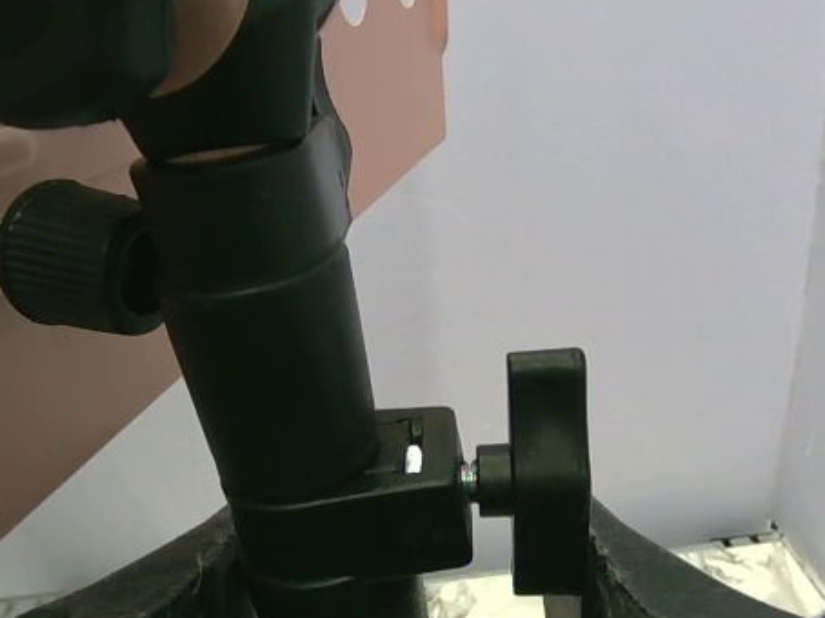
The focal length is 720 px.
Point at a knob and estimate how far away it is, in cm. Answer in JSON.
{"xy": [73, 255], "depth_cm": 9.0}
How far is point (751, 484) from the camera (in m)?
0.734
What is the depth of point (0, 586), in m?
0.720
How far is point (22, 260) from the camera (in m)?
0.092
